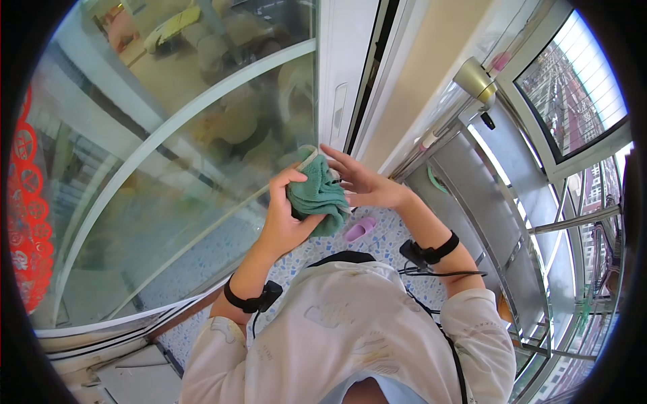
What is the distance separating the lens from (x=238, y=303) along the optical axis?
12.12 inches

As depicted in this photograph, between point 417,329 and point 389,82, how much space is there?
44.6cm

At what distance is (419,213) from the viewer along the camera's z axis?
1.069 feet

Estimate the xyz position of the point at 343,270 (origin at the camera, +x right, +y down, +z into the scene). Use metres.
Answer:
(0.046, 0.160, 0.456)

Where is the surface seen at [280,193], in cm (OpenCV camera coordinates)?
(-5.1, -1.0, 24.7)

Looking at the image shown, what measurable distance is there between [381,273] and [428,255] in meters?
0.17

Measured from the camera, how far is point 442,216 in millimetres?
1127

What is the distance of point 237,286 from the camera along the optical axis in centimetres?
29.5

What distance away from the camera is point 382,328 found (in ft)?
0.80

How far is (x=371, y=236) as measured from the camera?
1422mm

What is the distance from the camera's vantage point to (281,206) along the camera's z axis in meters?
0.25

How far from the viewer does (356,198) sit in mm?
307

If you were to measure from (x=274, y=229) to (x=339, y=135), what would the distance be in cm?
28.1

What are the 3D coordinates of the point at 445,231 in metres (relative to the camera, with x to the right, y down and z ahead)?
(0.217, 0.054, 0.318)

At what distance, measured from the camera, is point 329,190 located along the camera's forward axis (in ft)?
0.89
